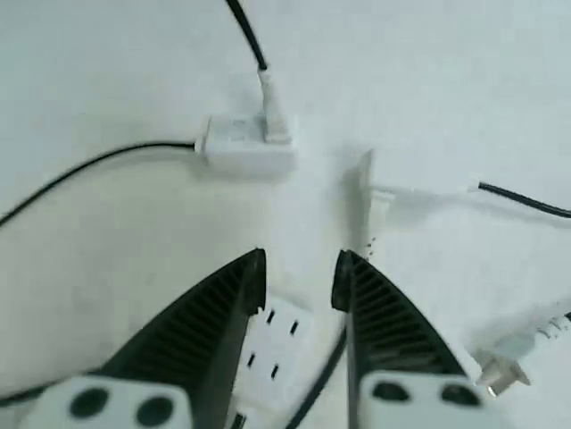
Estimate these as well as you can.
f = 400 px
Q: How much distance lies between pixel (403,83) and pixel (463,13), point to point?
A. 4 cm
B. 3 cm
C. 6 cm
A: C
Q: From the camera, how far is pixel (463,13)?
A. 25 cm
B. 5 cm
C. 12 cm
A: A
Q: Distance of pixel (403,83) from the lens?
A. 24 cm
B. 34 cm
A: A
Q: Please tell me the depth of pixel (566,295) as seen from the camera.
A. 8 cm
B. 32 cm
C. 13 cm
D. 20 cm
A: D
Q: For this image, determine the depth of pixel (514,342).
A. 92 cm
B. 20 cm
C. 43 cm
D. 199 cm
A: B
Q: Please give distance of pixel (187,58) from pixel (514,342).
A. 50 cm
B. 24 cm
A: B
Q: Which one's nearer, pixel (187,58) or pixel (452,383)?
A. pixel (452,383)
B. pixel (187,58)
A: A
